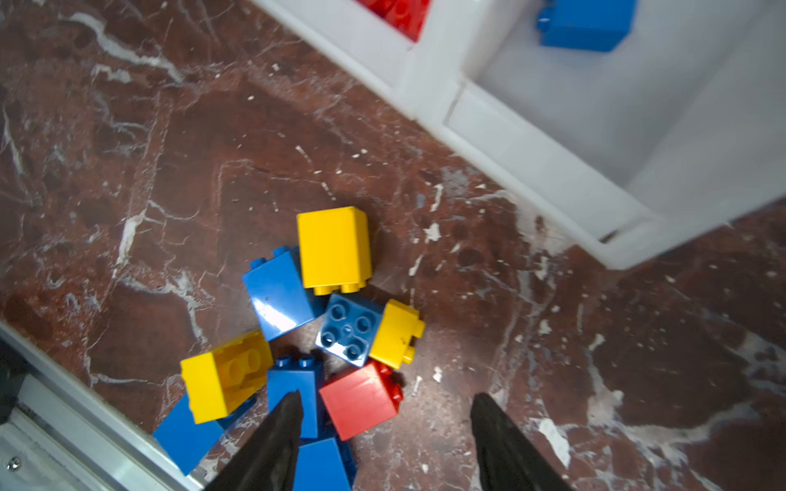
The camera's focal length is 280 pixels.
**Pick left or right: which side of the hand is the red lego at pixel (360, 397) on in the photo?
1. left
2. right**
1

**Which way sideways should the single blue lego at pixel (586, 23) move so that it sits halfway across the photo horizontally?
1. left
2. right**
1

**After a forward step of 20 cm, would the gripper's fingertips sit beyond the single blue lego at pixel (586, 23)?
1. Yes
2. No**
1

**In the image, to move the red lego at pixel (360, 397) to the single blue lego at pixel (586, 23), is the direction down or up?
1. down
2. up**
2

